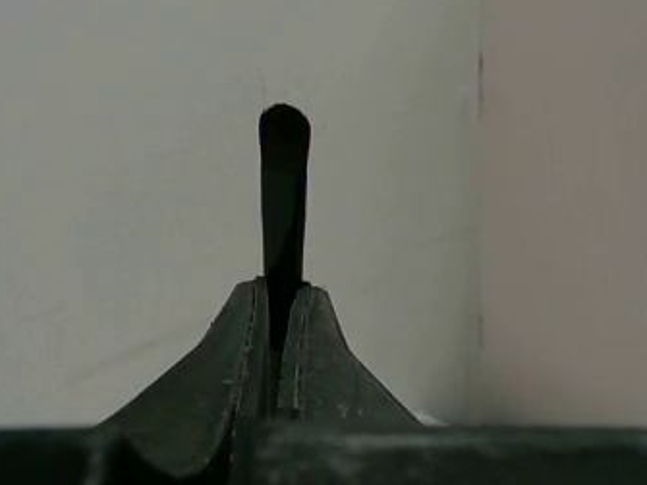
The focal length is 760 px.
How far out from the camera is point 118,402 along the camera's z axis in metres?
0.471

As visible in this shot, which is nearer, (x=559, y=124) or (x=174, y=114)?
(x=174, y=114)

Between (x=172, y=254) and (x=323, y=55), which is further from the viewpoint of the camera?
(x=323, y=55)

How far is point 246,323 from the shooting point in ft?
0.391

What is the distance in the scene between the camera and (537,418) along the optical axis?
63.5 centimetres

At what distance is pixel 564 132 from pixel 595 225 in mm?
71

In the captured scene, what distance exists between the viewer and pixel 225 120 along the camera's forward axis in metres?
0.471

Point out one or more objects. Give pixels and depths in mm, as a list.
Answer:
- thin black stick [284, 188]: 142 mm

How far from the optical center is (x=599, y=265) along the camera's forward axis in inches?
21.83

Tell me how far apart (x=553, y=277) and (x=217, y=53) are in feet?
1.022

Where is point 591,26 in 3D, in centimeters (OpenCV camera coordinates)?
(18.4, -14.8, 51.1)

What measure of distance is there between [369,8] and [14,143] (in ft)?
0.837

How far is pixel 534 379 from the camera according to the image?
62.9 centimetres

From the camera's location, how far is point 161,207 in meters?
0.457

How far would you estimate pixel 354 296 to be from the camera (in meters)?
0.574

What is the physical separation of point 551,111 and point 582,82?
33mm

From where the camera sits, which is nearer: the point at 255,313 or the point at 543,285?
the point at 255,313

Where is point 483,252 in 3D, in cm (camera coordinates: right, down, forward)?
(13.5, 0.8, 63.8)
